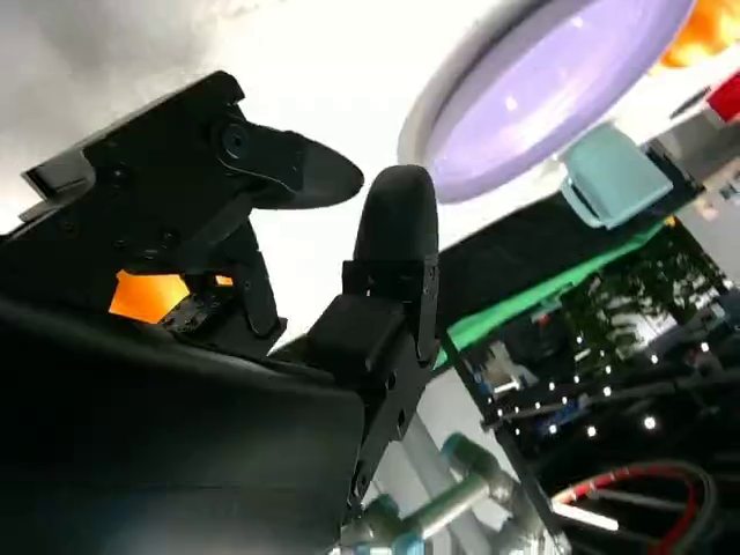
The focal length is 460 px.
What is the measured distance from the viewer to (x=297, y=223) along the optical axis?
0.315m

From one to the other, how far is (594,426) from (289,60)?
5.484m

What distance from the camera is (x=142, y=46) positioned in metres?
0.139

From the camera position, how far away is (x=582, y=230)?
3.337 feet

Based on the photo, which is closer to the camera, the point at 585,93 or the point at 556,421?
the point at 585,93

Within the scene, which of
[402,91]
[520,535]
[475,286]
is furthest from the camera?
[520,535]

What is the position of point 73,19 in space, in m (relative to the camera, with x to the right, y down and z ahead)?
(-0.081, -0.072, 0.122)

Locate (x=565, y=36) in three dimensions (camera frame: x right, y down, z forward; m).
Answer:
(0.119, -0.149, 0.272)

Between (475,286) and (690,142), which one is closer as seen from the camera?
(475,286)

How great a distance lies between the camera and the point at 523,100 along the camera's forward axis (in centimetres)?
32.2

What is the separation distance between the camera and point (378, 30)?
18.7cm

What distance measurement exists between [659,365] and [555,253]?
175.84 inches

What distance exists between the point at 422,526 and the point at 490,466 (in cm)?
32.8

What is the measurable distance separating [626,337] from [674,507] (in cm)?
155.9

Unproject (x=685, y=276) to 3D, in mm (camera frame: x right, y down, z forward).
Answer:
(2756, -45, 3934)

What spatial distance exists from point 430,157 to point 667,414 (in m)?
5.331

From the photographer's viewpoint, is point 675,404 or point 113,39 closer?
point 113,39

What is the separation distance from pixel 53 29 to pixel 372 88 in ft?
0.439

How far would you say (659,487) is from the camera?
14.005ft

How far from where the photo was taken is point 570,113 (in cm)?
36.7

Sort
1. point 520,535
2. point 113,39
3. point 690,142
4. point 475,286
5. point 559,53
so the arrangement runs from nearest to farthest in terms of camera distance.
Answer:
point 113,39 < point 559,53 < point 475,286 < point 520,535 < point 690,142

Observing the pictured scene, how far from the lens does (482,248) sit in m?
0.963

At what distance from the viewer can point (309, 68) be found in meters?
0.186
